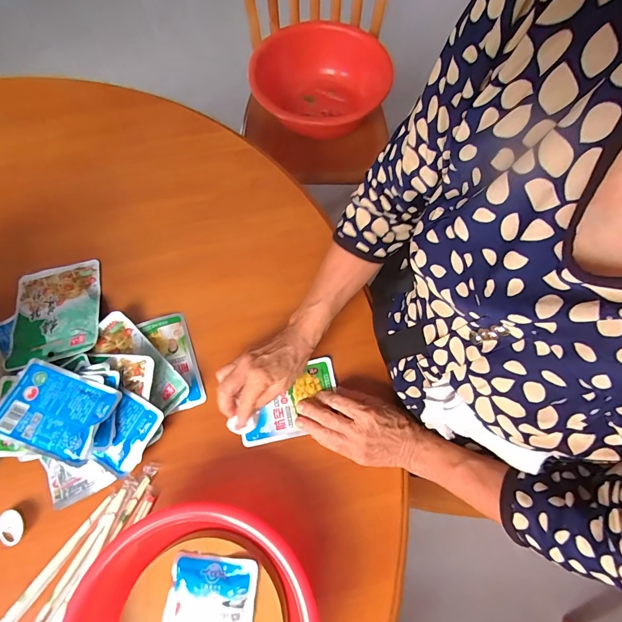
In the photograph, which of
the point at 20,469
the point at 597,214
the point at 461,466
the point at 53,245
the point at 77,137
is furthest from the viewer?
the point at 77,137

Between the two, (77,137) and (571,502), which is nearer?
(571,502)

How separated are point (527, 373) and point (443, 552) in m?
1.114

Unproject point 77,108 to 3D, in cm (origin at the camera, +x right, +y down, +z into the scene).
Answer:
(-40.2, -35.0, 61.8)

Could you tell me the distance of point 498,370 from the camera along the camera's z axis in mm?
269

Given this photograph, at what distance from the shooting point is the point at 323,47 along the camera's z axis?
39.24 inches

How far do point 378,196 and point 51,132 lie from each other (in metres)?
0.582

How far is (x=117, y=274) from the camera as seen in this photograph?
51.3 centimetres

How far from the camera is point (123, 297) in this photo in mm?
496

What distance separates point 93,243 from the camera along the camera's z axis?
0.522 metres

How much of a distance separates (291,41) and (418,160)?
35.24 inches

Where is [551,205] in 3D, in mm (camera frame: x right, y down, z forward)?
(128, -56, 191)

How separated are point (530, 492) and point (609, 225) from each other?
0.821 feet

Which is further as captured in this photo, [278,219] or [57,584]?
[278,219]

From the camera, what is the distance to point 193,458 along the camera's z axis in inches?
17.13

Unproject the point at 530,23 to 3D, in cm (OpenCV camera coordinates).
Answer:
(11.4, -14.9, 18.6)

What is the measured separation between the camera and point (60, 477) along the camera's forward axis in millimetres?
424

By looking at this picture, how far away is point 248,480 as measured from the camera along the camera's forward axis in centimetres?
43.1

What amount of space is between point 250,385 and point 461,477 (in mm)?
236

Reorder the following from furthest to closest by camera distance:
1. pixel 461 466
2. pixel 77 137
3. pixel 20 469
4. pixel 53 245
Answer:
1. pixel 77 137
2. pixel 53 245
3. pixel 20 469
4. pixel 461 466

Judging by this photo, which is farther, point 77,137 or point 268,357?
point 77,137

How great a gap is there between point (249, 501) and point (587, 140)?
44.7cm

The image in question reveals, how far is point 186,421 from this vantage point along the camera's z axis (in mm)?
446
